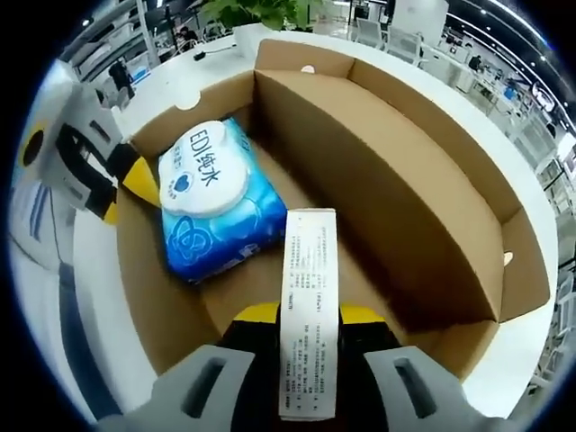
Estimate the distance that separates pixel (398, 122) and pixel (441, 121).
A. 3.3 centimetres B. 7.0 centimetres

B. 7.0 centimetres

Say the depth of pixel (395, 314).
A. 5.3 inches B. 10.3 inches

A. 5.3 inches

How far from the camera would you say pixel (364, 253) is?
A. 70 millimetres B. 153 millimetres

B. 153 millimetres

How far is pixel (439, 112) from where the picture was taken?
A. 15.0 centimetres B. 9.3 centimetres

A. 15.0 centimetres

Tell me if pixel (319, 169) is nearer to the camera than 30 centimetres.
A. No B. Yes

B. Yes

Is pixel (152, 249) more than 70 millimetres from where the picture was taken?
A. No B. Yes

B. Yes

